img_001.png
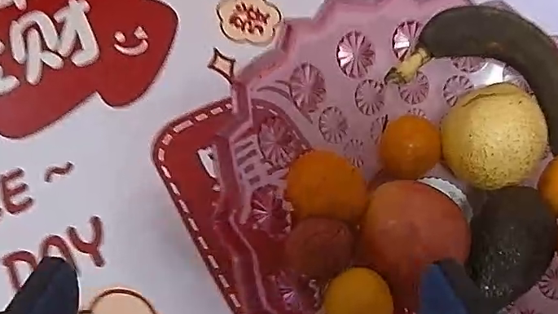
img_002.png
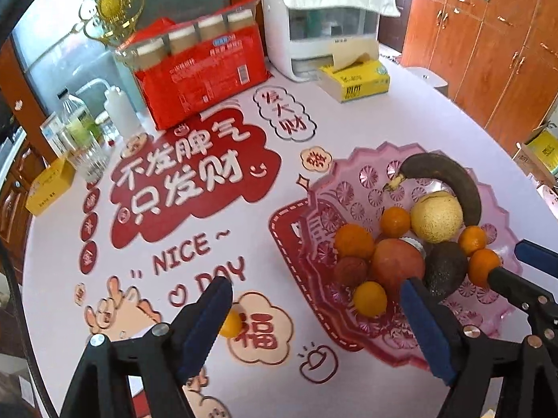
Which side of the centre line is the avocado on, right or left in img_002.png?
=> Right
